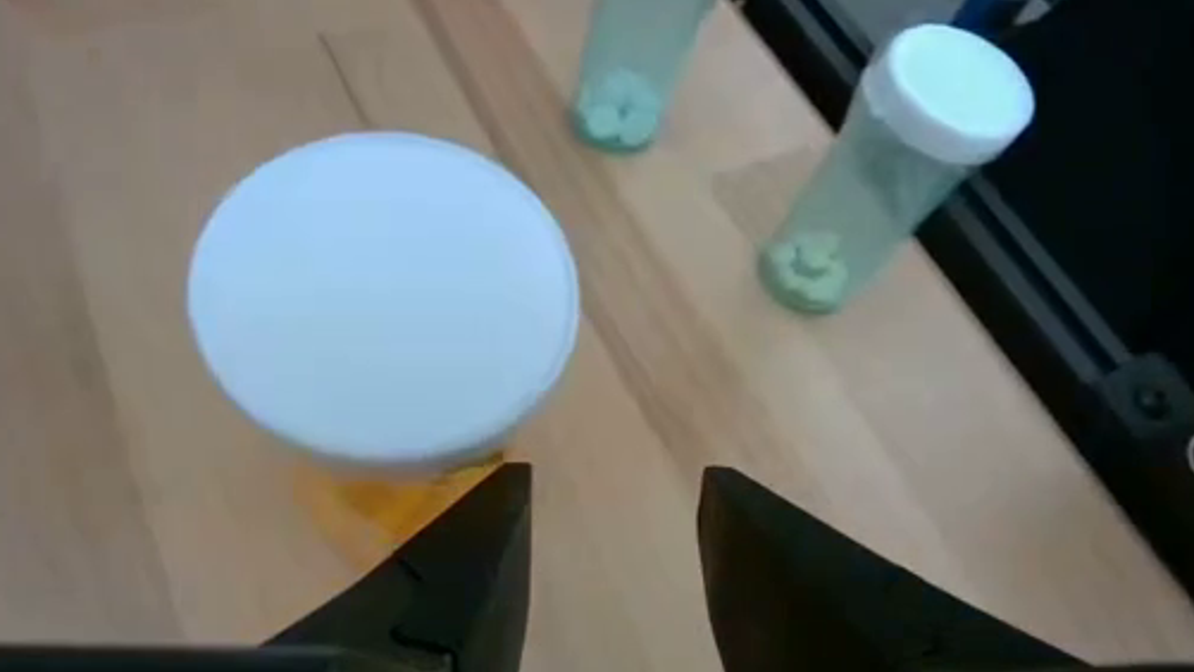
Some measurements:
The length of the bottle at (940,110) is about seven centimetres.
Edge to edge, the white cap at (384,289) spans five centimetres.
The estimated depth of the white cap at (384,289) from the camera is nine centimetres.
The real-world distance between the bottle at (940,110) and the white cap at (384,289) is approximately ten centimetres.
